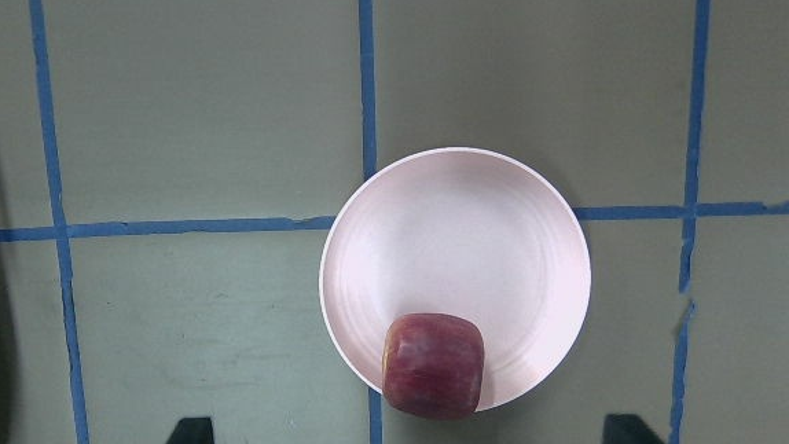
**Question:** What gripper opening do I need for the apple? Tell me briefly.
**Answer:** Close to 0.068 m.

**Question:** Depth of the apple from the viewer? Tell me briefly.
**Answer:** 0.429 m.

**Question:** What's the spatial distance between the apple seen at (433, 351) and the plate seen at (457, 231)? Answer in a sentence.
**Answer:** That's roughly 0.100 m.

